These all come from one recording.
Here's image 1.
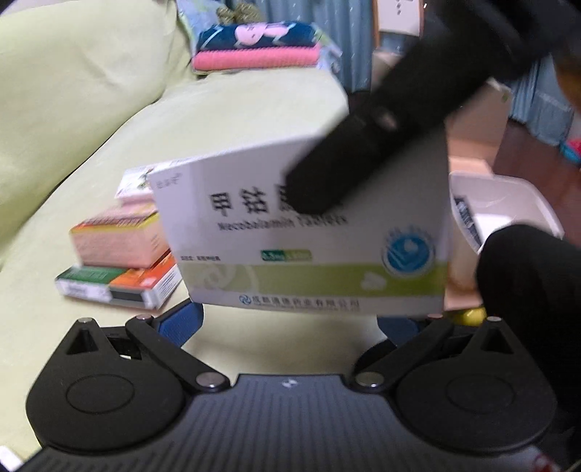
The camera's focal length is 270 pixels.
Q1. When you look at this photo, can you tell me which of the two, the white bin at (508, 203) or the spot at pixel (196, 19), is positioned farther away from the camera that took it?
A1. Farther: the spot at pixel (196, 19)

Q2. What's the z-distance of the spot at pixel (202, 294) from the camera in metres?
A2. The spot at pixel (202, 294) sits about 0.121m away.

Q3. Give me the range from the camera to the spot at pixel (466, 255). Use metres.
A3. The camera is 0.379m from the spot at pixel (466, 255).

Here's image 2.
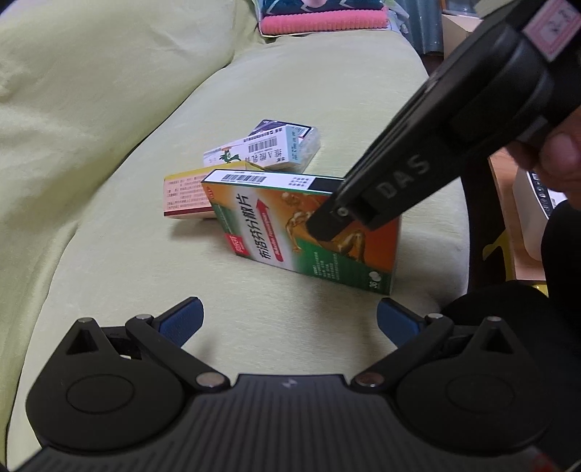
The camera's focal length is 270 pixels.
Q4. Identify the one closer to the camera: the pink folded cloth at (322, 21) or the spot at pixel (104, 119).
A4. The spot at pixel (104, 119) is nearer the lens.

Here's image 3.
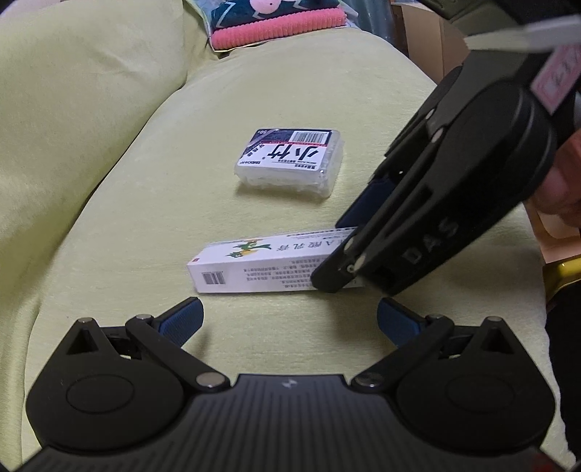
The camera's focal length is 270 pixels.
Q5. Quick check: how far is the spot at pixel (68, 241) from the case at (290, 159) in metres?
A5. roughly 0.387m

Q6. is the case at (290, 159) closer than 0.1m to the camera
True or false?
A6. false

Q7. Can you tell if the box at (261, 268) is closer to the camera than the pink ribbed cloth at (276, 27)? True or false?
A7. true

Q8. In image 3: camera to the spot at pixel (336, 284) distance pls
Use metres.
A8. Around 0.148m.

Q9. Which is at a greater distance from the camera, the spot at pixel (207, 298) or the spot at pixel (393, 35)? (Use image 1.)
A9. I'd go with the spot at pixel (393, 35).

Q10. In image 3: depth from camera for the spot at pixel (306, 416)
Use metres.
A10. About 0.046m.

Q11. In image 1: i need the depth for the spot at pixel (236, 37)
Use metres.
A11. Somewhere near 0.836m.

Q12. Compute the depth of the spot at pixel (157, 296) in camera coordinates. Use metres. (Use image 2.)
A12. Approximately 0.234m.

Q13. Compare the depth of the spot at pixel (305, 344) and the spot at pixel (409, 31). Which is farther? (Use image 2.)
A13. The spot at pixel (409, 31) lies farther out.

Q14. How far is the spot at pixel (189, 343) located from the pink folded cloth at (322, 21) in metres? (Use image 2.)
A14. My estimate is 1.081m.

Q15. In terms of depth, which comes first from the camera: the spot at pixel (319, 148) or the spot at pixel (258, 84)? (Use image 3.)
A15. It's the spot at pixel (319, 148).

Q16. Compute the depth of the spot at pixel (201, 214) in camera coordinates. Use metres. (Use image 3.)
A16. Estimated at 0.254m.

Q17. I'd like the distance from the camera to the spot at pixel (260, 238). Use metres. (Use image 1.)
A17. Roughly 0.102m from the viewpoint.

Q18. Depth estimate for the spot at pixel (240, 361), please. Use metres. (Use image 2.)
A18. 0.176m from the camera.

